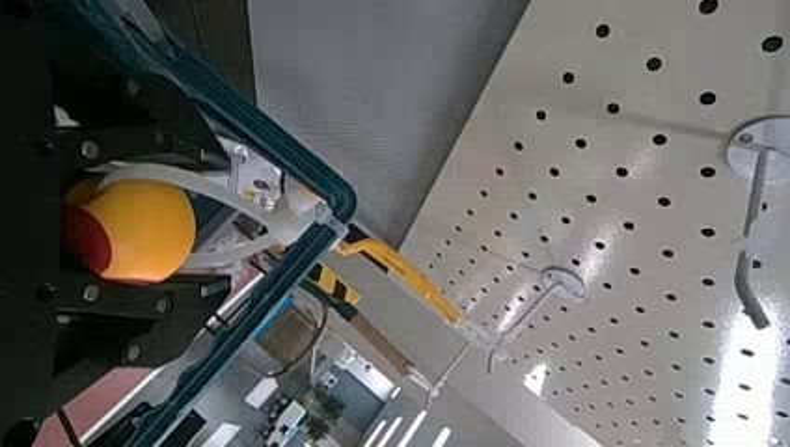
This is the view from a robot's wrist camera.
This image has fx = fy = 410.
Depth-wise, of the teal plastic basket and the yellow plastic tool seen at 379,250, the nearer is the teal plastic basket.
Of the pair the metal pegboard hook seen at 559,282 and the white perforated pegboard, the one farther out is the metal pegboard hook.
